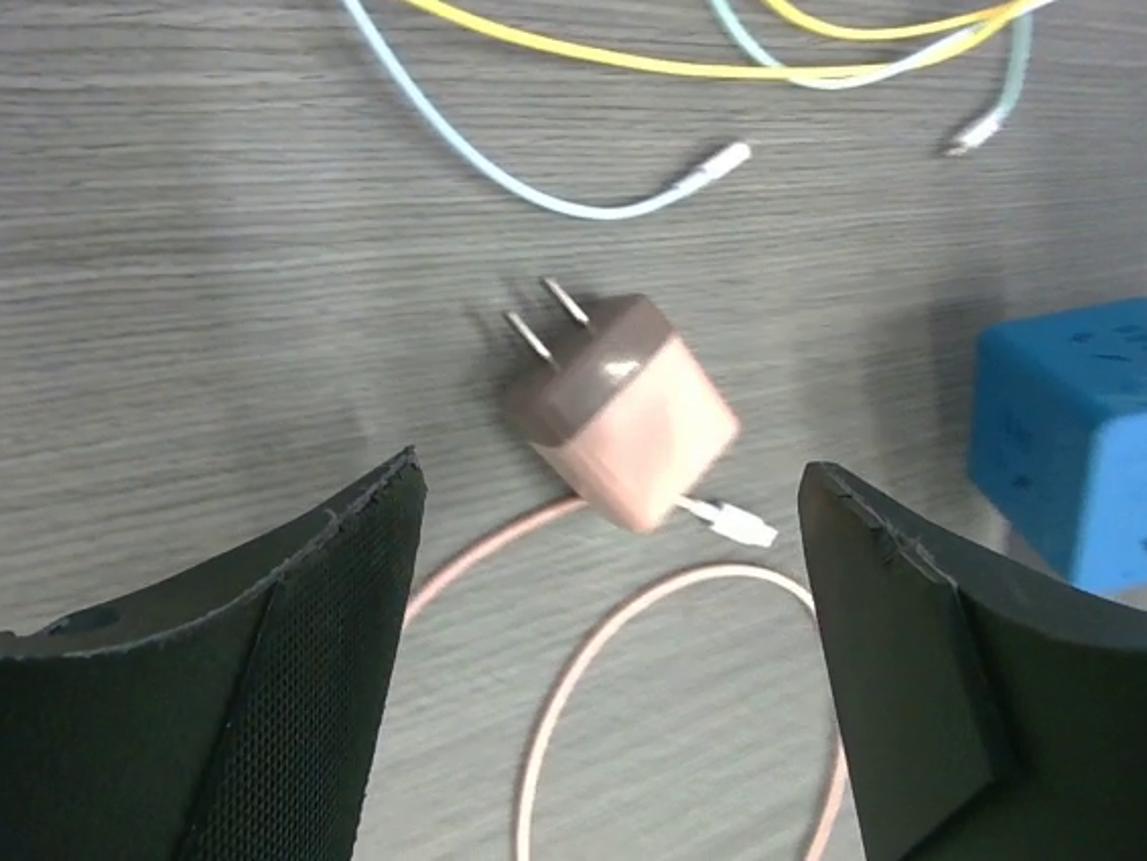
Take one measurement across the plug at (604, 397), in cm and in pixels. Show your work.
Actual span: about 4.3 cm
Opposite edges: (544, 458), (673, 329)
Span in the image = sqrt((673 - 544)^2 + (458 - 329)^2) = 182 px
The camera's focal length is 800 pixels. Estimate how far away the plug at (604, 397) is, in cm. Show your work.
Distance from the camera = focal length * actual span / span in the image = 800 * 4.3 / 182 = 18.9 cm
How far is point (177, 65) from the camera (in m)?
0.156
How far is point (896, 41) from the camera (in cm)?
25.7
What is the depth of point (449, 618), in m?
0.194
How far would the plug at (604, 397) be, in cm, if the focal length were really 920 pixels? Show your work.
Distance from the camera = focal length * actual span / span in the image = 920 * 4.3 / 182 = 21.7 cm
